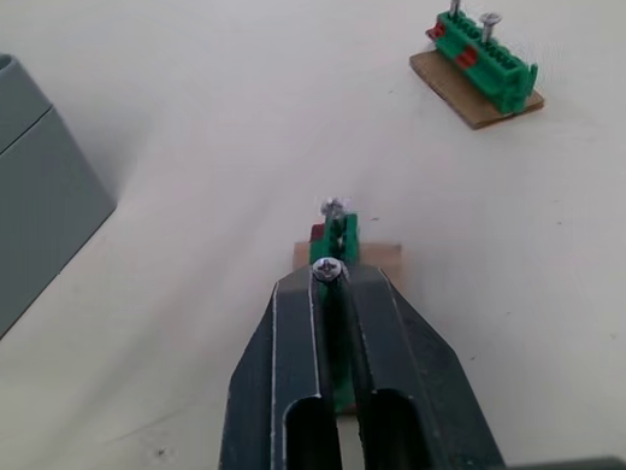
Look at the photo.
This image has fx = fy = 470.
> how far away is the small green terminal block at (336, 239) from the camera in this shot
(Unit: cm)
Roughly 11 centimeters.
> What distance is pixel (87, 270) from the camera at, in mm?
Roughly 140 millimeters.
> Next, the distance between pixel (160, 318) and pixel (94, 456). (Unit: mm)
Roughly 38 millimeters.
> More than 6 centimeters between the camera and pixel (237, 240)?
Yes.
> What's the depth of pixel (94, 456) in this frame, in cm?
Roughly 11 centimeters.
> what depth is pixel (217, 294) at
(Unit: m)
Roughly 0.13 meters.
